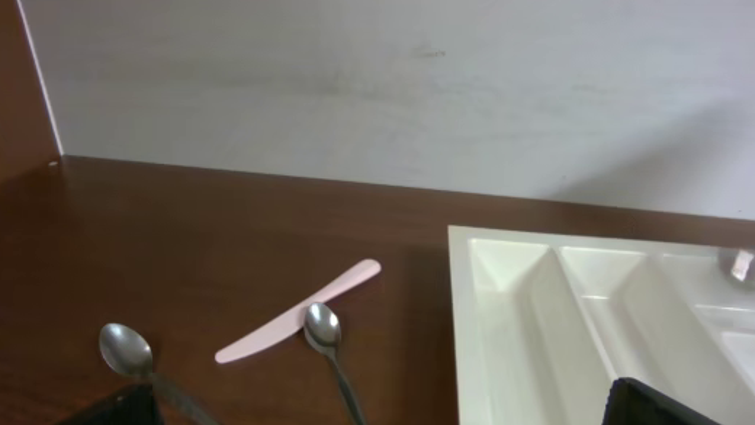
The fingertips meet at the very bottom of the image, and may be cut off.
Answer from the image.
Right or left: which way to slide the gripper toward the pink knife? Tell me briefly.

Left for the pink knife.

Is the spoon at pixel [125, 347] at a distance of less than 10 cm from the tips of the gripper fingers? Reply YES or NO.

NO

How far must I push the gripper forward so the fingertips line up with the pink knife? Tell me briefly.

23.1 cm more.

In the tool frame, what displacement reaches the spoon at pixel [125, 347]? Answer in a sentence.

Go 17.8 cm to the left, 13.4 cm down and 18.4 cm forward.

